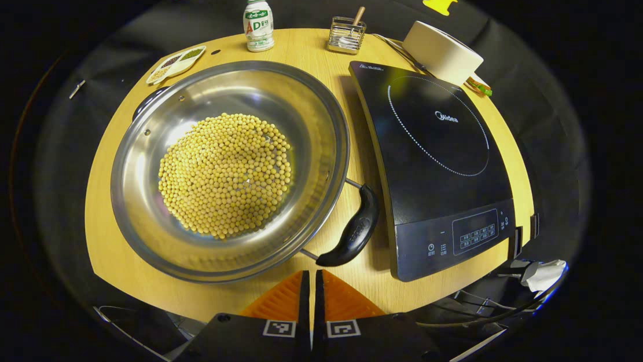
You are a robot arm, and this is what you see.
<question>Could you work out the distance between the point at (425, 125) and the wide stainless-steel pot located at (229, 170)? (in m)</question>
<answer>0.261</answer>
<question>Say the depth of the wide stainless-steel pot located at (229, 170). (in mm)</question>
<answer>204</answer>
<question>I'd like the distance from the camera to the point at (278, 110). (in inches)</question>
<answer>8.9</answer>
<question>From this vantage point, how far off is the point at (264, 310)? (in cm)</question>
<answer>7.2</answer>
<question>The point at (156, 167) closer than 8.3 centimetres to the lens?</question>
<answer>no</answer>
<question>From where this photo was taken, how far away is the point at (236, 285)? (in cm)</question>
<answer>17.1</answer>
